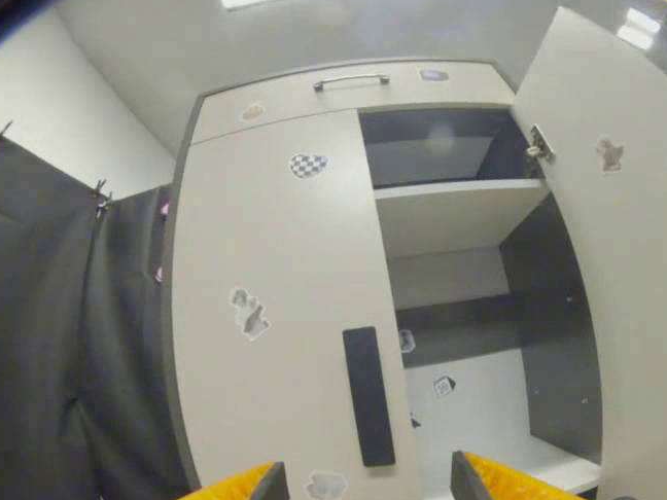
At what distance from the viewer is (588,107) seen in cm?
24.4

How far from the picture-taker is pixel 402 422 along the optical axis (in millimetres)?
264

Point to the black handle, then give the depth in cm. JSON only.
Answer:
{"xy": [367, 396], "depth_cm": 25.7}

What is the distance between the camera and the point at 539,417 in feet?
1.415

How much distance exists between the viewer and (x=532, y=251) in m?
0.462

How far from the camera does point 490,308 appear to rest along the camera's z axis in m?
0.566

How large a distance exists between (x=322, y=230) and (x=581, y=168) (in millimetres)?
312

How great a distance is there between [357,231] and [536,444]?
0.539 m

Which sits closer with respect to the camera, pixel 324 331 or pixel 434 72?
pixel 324 331

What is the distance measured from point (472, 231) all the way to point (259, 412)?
457 mm

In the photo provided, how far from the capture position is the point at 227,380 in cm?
31.6

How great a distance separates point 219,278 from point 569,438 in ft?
1.878

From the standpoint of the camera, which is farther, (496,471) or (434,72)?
(434,72)

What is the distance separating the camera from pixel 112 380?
78.7cm

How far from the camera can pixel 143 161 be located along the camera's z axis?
2.041 metres

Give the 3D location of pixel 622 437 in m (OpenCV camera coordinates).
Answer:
(0.323, 0.223, 0.199)

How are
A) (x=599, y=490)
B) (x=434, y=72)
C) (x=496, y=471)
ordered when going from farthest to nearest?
(x=434, y=72) → (x=599, y=490) → (x=496, y=471)

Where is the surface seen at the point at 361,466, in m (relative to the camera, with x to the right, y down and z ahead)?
(0.023, 0.239, 0.256)
